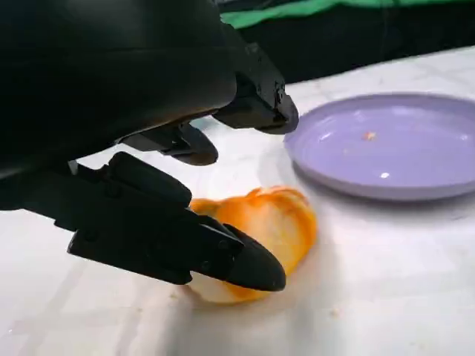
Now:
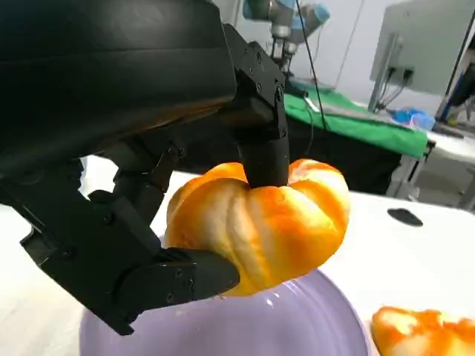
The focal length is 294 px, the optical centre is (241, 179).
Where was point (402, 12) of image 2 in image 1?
out of view
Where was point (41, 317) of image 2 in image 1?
[253, 177]
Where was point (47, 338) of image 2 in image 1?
[266, 183]
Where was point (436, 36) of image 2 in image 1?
out of view
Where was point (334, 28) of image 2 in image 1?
out of view
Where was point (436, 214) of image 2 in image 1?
out of view
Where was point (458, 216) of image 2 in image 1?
out of view
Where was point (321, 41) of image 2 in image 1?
out of view
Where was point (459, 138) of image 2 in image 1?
out of view
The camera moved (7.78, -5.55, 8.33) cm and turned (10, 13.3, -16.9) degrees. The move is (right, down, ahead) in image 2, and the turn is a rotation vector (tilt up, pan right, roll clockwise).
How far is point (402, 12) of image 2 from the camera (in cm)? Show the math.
Match in image 1: out of view, so can't triangulate
Depth by eye ≈ 121.9 cm
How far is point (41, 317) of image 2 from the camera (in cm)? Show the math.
Match in image 1: (253, 177)
Lens distortion: small
With the camera's turn undone = (253, 177) rotated by (-10, -13.3, 16.9) degrees = (177, 222)
Shift in x = 177 - 41 = 136 px
Pixels from centre = 177 - 241 = -64 px
Depth = (focal length × move right - pixels from centre × move ahead) / shift = (294 × 7.78 - (-64) × 8.33) / 136 = (2287.32 - (-533.12)) / 136 = 2820.44 / 136 = 20.7 cm
